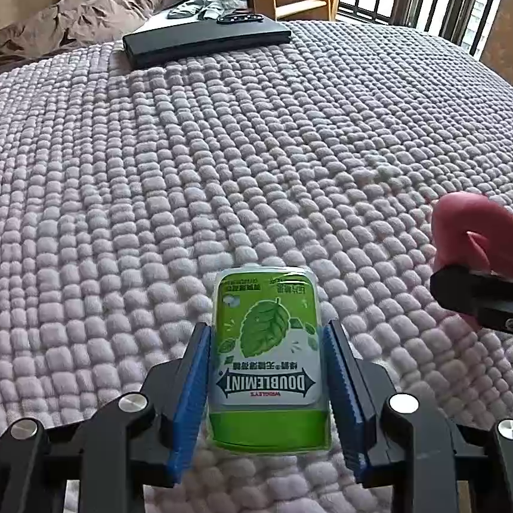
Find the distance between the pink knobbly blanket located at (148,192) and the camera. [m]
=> Approximately 0.193m.
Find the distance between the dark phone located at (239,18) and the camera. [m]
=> Approximately 0.337m.
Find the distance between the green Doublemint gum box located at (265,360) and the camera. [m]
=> Approximately 0.105m.
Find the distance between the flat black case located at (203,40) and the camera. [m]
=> Approximately 0.295m.
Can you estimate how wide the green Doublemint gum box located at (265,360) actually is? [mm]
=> Approximately 33mm.
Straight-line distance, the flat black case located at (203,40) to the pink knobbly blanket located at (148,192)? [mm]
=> Approximately 189mm.
